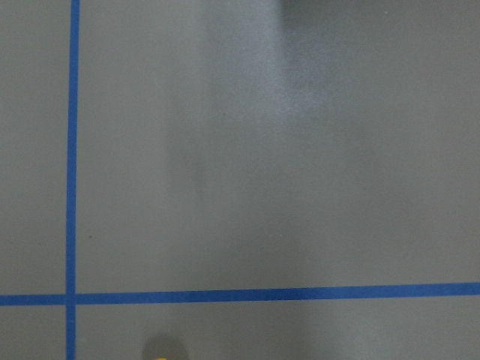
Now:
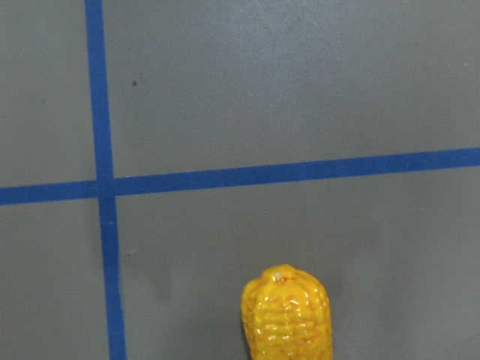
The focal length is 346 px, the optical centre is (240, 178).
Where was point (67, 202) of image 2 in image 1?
[48, 306]
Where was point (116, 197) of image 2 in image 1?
[76, 305]
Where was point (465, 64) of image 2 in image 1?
[282, 235]
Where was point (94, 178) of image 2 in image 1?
[64, 293]
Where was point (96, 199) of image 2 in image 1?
[64, 305]
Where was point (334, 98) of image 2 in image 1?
[204, 252]
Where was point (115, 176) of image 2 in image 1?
[76, 292]
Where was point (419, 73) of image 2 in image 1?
[254, 240]
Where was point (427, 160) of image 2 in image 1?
[258, 294]
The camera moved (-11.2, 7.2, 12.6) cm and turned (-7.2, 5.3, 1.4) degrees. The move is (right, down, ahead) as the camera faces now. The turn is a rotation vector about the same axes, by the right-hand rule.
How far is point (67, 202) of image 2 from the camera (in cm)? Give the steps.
Match in image 1: (48, 306)
Lens distortion: small
Without the rotation = (48, 306) rotated by (7.2, -5.3, -1.4) degrees = (15, 269)
Disparity in y = 269 - 202 = 67 px
Pixels from centre = 269 - 178 = 91 px
Depth = (focal length * move down - pixels from centre * move ahead) / disparity = (346 * 7.2 - 91 * 12.6) / 67 = (2491.2 - 1146.6) / 67 = 1344.6 / 67 = 20.1 cm
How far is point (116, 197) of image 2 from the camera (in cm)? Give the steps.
Match in image 1: (76, 305)
Lens distortion: small
Without the rotation = (76, 305) rotated by (7.2, -5.3, -1.4) degrees = (45, 267)
Disparity in x = 45 - 116 = -71 px
Pixels from centre = 45 - 240 = -195 px
Depth = (focal length * move right - pixels from centre * move ahead) / disparity = (346 * (-11.2) - (-195) * 12.6) / (-71) = (-3875.2 - (-2457)) / (-71) = -1418.2 / (-71) = 20.0 cm
